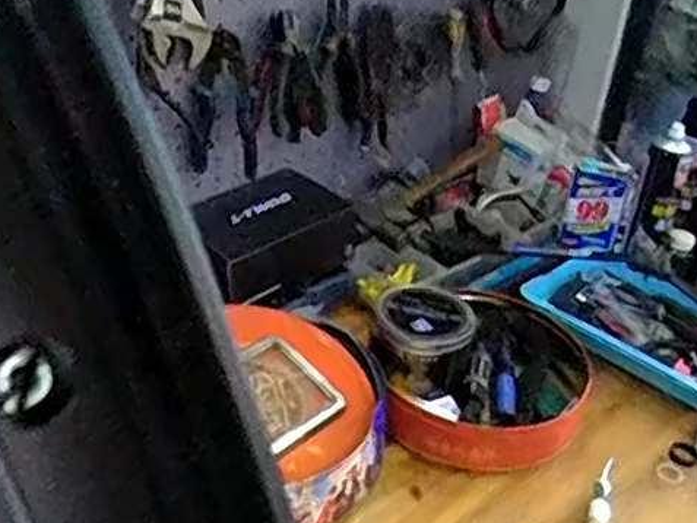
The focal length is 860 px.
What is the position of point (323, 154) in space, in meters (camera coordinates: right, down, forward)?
(-0.035, -0.154, 1.240)

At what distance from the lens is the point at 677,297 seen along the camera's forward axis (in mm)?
1203

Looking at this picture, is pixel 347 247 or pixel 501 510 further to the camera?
pixel 347 247

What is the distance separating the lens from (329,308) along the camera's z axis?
1193mm

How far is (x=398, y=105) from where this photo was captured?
4.272ft

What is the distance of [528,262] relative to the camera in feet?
4.19

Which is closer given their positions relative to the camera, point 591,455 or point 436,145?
point 591,455

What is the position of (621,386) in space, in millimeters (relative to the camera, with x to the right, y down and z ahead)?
(367, 168, 1144)

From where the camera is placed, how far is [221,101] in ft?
3.50

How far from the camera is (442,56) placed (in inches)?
51.58

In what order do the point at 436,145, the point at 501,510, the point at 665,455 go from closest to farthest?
the point at 501,510 < the point at 665,455 < the point at 436,145

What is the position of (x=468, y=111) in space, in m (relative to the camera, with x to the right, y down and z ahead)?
(0.195, -0.244, 1.395)

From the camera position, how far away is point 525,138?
1401mm

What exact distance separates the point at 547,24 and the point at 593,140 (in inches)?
10.06

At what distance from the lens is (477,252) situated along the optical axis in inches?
52.11

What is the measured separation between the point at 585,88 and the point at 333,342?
0.76 m

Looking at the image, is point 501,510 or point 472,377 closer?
point 501,510

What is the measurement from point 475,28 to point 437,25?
0.244 ft

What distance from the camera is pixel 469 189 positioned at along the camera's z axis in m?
1.40

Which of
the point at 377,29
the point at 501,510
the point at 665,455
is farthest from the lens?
the point at 377,29

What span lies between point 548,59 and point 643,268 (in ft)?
1.39

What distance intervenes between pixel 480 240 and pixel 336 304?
0.28m

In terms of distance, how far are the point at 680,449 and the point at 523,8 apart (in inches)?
28.14
